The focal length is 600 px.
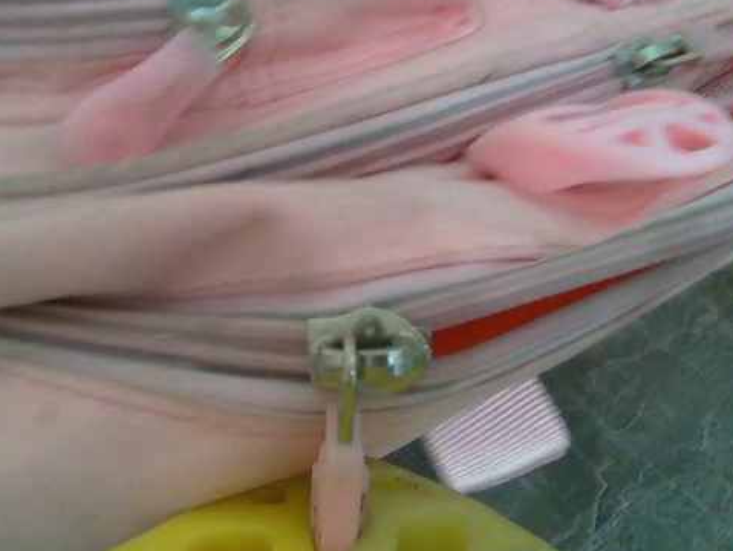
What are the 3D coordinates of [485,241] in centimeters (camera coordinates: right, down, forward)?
(1.7, -0.5, 8.8)

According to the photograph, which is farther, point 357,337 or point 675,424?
point 675,424

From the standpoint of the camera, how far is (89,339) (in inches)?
3.32

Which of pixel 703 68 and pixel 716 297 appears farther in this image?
pixel 716 297

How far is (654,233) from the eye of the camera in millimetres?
91

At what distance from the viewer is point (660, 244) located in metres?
0.092

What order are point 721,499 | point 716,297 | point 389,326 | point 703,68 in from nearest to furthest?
point 389,326
point 703,68
point 721,499
point 716,297

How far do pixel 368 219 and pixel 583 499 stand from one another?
0.485 feet

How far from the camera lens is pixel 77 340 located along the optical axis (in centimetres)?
8.4

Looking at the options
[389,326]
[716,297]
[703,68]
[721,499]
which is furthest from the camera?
[716,297]

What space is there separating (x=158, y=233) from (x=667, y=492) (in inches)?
7.38

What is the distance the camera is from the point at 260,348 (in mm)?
84

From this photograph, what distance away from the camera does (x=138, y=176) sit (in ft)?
0.302

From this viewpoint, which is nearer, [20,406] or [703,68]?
[20,406]

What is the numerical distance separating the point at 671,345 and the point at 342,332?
193 millimetres

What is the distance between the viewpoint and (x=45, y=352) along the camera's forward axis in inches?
3.32

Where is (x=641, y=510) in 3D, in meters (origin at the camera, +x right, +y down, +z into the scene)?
(0.086, 0.074, 0.194)

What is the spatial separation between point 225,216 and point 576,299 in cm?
5.3

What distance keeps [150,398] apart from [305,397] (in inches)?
0.86

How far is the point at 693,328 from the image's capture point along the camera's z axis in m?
0.235

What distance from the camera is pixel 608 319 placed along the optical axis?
9.6 cm

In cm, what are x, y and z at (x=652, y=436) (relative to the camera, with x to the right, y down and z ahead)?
(9.6, 5.4, 20.8)
